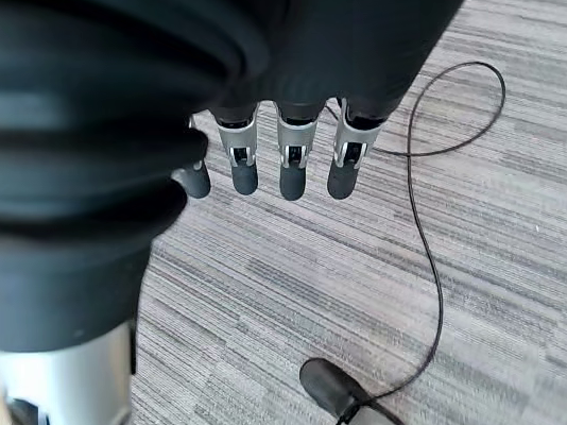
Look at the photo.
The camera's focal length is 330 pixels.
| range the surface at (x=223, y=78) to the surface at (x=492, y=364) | 0.613 m. |
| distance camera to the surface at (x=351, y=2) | 0.066 m. |
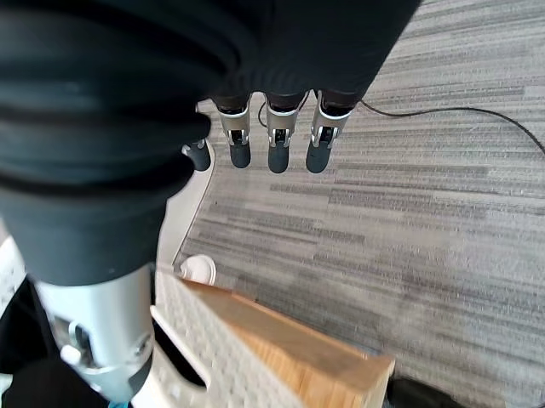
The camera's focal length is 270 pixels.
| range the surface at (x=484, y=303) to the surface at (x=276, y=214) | 0.472 m. |
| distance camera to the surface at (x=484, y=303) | 0.481 m. |
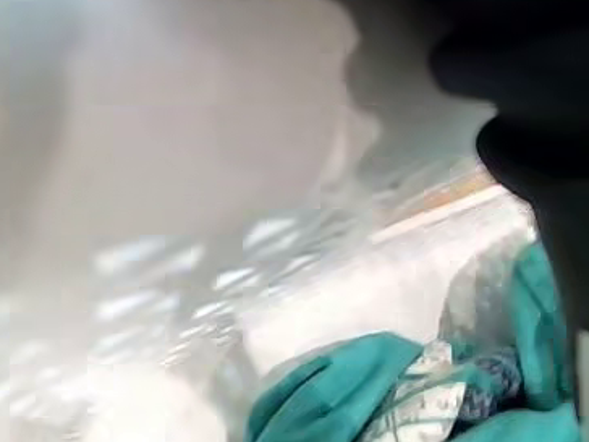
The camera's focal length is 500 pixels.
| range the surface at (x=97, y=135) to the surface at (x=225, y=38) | 0.032 m. |
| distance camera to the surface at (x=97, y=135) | 0.101 m. |
